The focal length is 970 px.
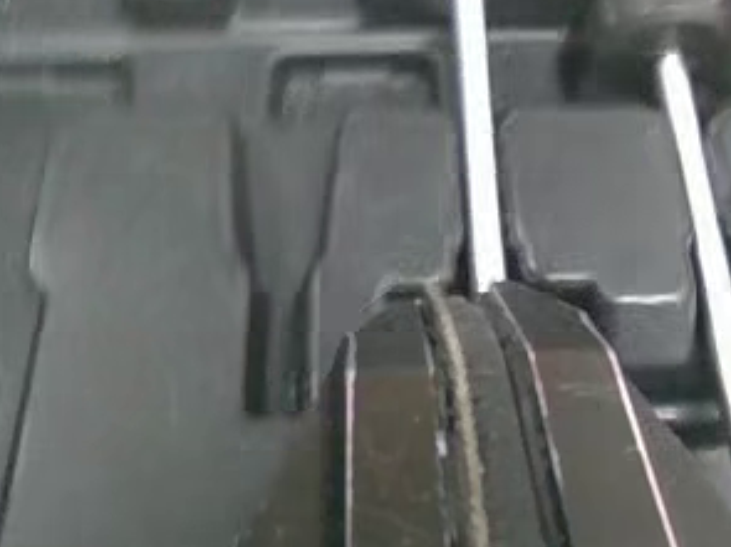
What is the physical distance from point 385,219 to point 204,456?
34mm

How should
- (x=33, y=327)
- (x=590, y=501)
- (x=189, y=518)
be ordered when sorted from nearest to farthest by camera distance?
1. (x=590, y=501)
2. (x=189, y=518)
3. (x=33, y=327)

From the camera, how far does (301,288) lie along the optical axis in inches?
4.44

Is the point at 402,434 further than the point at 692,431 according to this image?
No

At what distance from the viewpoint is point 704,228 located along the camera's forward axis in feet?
0.367

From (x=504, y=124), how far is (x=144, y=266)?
0.047 metres

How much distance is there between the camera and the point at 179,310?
0.359ft

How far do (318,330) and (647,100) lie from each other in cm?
5.5

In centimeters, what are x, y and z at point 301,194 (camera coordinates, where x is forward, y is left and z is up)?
(11.9, 0.8, 1.0)

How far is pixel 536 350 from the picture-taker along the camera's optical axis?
0.274 ft

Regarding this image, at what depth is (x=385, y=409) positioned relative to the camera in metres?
0.076

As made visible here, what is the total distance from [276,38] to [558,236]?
5.4 cm

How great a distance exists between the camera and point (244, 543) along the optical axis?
68 mm

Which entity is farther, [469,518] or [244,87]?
[244,87]

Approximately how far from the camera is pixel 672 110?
0.392 ft

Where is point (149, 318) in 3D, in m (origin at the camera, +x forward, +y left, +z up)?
(0.109, 0.024, -0.005)

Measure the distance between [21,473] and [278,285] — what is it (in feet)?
0.110

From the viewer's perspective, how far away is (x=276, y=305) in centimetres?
11.2

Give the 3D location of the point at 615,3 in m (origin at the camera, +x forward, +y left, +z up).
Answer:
(0.127, -0.033, 0.036)

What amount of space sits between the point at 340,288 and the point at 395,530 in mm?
49

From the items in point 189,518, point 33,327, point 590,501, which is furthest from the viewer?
point 33,327

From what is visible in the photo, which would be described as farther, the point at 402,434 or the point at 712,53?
the point at 712,53

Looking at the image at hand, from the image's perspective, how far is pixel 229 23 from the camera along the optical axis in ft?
0.462
